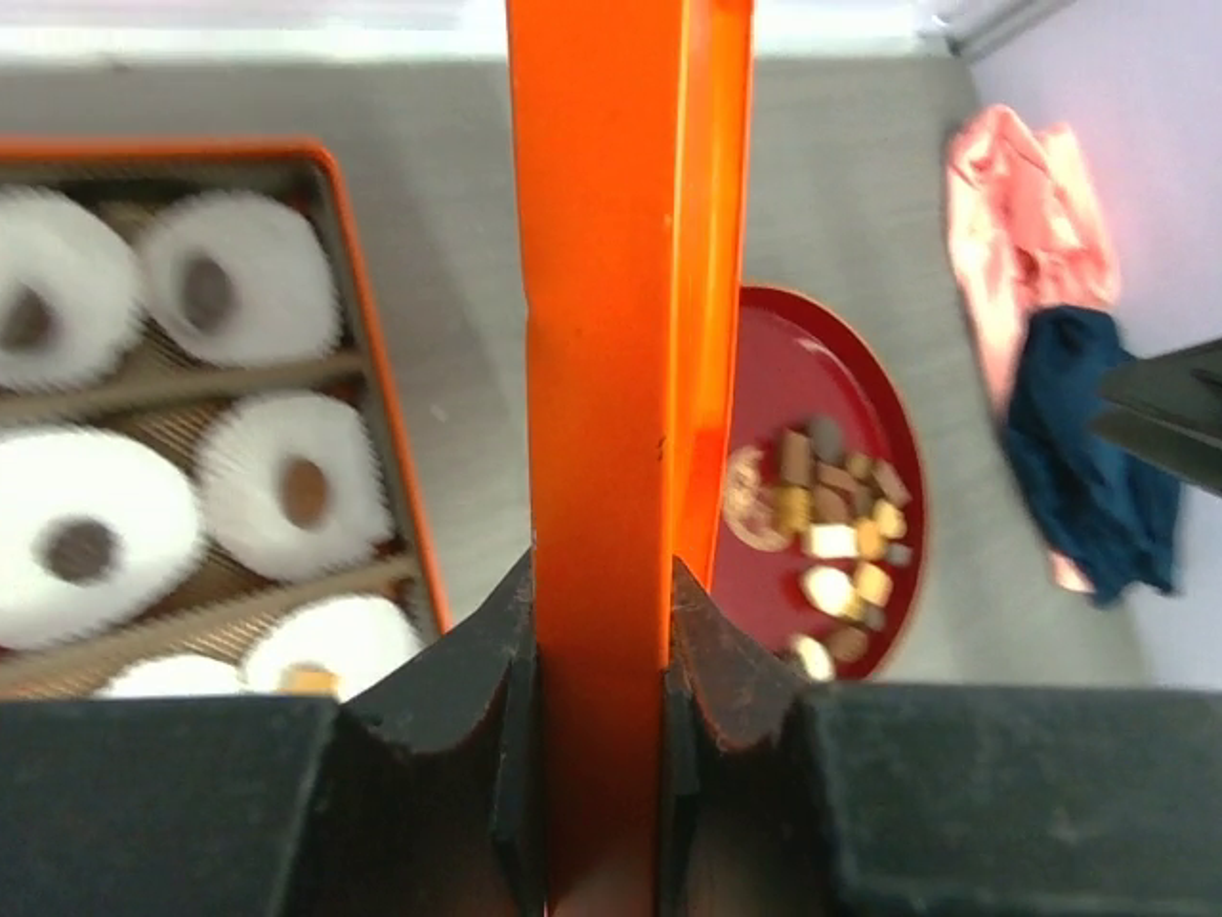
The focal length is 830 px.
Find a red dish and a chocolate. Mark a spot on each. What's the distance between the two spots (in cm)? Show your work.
Red dish: at (806, 363), depth ≈ 62.9 cm
Chocolate: at (81, 545), depth ≈ 36.0 cm
Difference across the image ≈ 39.8 cm
Depth difference = 62.9 - 36.0 = 26.9 cm
Total distance = √(difference across the image² + depth difference²) = √(39.8² + 26.9²) = 48.0 cm
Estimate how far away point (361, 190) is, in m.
0.47
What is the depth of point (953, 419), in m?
0.72
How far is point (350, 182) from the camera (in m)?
0.47
